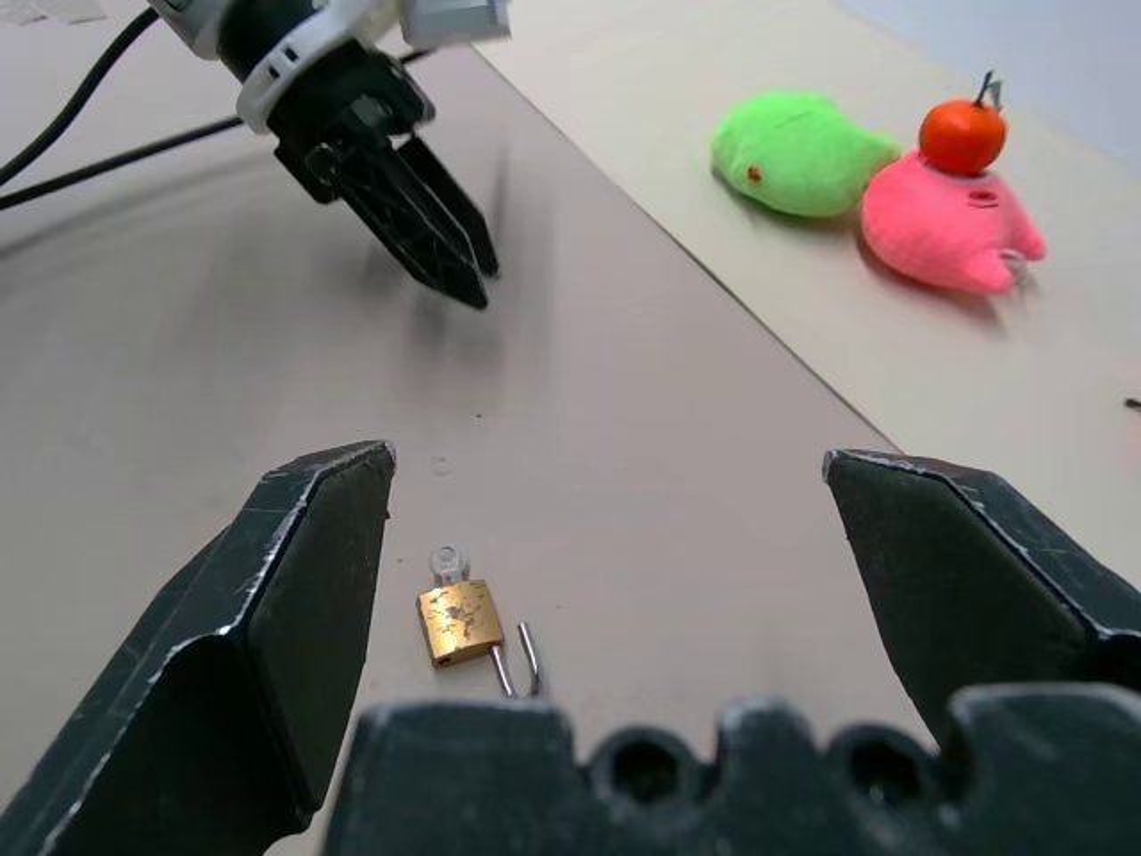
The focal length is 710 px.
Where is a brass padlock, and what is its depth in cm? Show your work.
Location: (457, 610)
Endpoints: (440, 665), (496, 613)
Size in the image = √((496 - 440)² + (665 - 613)²) = 76 px
Real size ≈ 2.3 cm
Distance = focal length · real size / size in the image = 710 · 2.3 / 76 = 21.5 cm
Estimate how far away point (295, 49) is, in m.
0.246
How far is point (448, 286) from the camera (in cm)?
27.4
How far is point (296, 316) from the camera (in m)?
0.303
